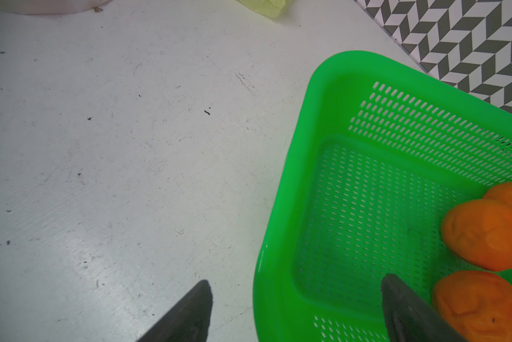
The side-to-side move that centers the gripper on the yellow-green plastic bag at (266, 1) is 3.1 centimetres left.
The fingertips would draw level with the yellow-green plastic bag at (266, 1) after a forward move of 34.2 centimetres.
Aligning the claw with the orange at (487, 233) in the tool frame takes 21.2 centimetres right and 5.6 centimetres down.
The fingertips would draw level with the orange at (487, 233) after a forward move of 9.9 centimetres.
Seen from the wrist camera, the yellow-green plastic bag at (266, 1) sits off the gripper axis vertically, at 17.9 centimetres up.
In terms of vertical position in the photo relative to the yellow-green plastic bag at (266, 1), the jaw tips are further down.
